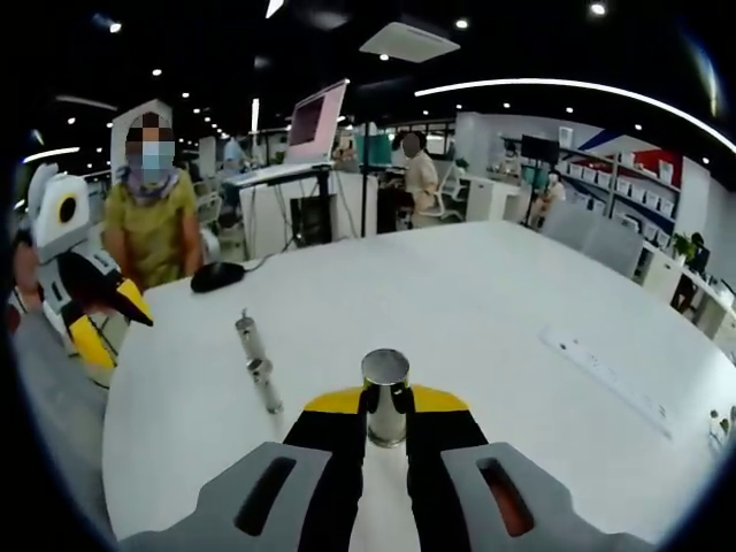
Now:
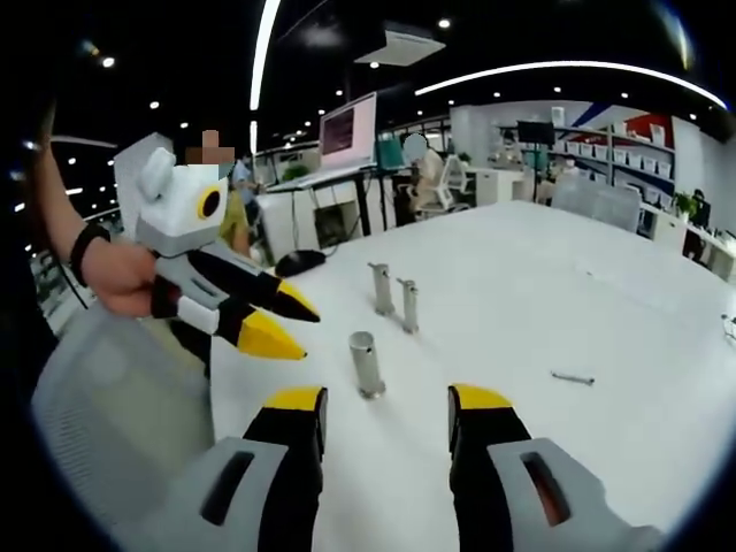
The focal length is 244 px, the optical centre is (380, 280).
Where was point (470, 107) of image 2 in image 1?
[477, 114]
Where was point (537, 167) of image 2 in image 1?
[535, 184]
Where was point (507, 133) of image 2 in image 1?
[510, 146]
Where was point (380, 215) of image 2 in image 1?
[359, 214]
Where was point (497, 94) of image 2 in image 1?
[506, 105]
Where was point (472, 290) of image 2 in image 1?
hidden
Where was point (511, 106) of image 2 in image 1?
[519, 119]
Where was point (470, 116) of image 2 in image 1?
[476, 123]
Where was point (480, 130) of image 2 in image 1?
[483, 138]
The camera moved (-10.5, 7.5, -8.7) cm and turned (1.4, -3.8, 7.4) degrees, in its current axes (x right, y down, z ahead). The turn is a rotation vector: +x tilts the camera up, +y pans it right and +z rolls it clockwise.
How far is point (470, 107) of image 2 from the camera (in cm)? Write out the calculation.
In image 1: (477, 114)
Lens distortion: too large to triangulate
Estimated depth ≈ 419.7 cm
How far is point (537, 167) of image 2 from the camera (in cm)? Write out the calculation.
In image 1: (535, 184)
Lens distortion: too large to triangulate
Estimated depth ≈ 286.5 cm
